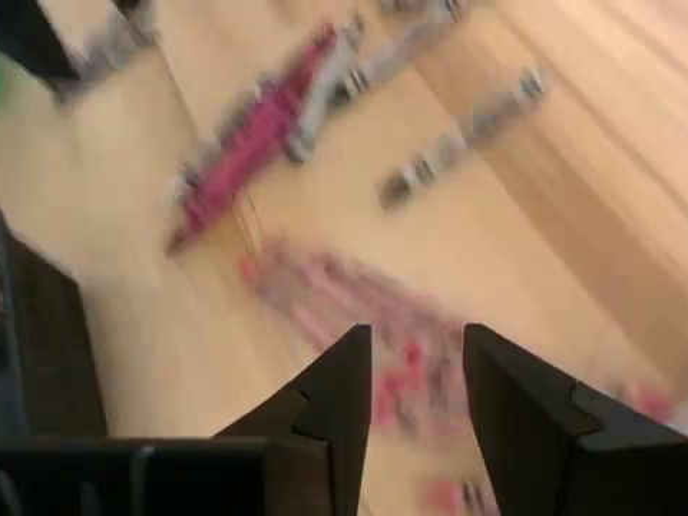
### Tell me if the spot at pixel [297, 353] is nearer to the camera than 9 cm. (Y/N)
N

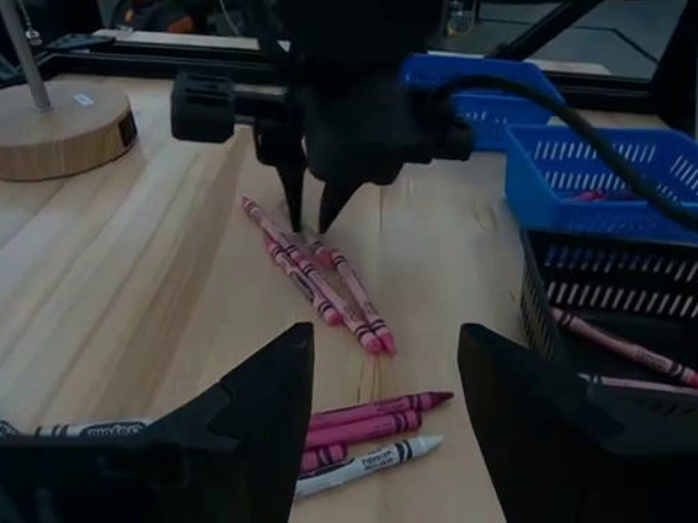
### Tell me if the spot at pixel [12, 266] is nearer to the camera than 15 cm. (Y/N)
N

